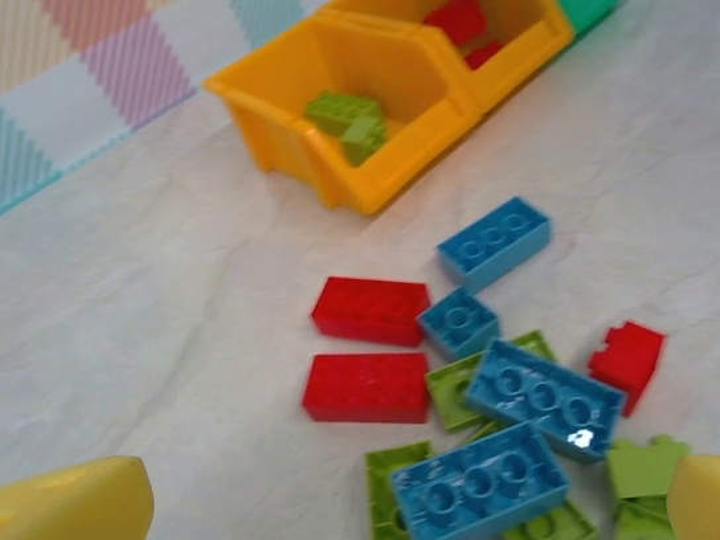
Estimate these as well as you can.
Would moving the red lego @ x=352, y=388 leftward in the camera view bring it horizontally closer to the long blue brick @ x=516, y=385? no
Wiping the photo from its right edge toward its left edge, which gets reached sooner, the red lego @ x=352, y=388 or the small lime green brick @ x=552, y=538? the small lime green brick
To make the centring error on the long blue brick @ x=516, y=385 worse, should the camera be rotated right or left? left
